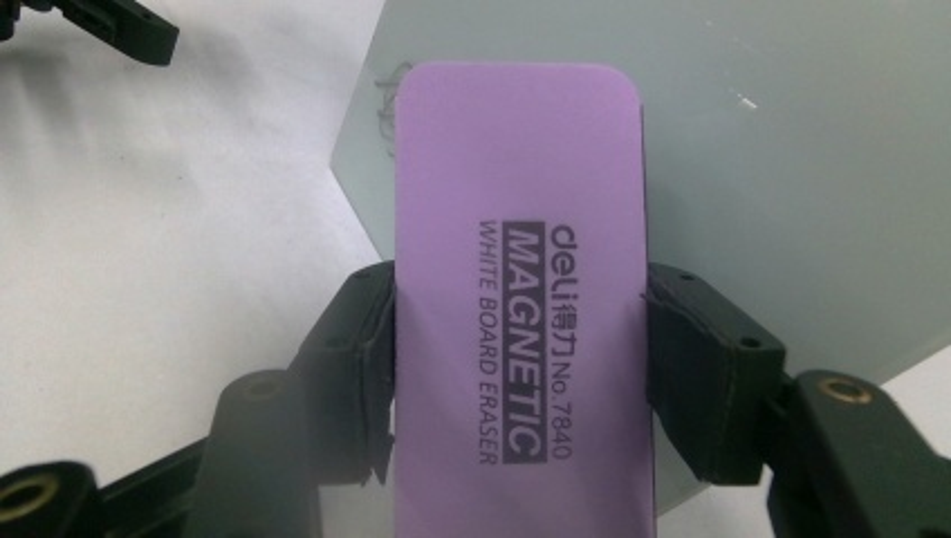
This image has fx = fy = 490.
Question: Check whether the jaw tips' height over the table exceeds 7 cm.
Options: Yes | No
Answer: Yes

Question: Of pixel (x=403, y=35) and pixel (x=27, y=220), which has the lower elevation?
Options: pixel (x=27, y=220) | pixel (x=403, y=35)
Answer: pixel (x=27, y=220)

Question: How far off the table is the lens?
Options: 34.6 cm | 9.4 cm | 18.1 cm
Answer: 18.1 cm

